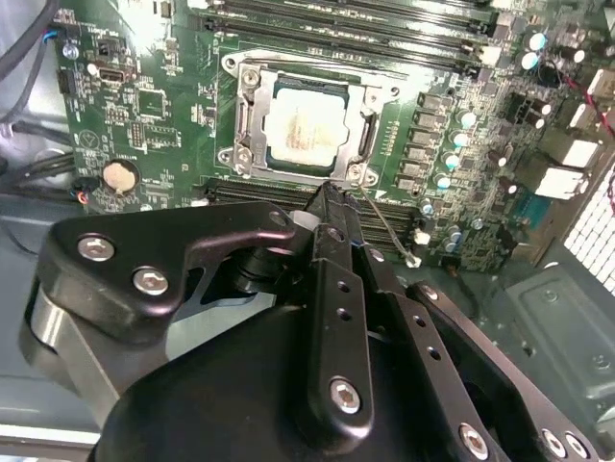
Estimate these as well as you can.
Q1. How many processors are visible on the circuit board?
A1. One processor.

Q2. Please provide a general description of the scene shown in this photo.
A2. A black robotic gripper with several jointed, bolted links reaches over a green circuit board inside an open computer case. A processor sits in a socket in the upper middle of the board, with long slots above and below it. Cables run along the left side, and a perforated metal panel is visible at the right.

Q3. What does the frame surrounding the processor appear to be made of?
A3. It appears to be made of metal.

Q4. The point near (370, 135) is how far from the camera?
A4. It's 228 millimeters away.

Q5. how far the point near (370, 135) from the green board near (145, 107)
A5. Around 134 millimeters, point to point.

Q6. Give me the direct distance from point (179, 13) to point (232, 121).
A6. Looks like 61 millimeters.

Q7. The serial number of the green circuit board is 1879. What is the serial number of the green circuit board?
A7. The serial number of the green circuit board is 1879.

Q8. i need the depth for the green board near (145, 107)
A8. 224 millimeters.

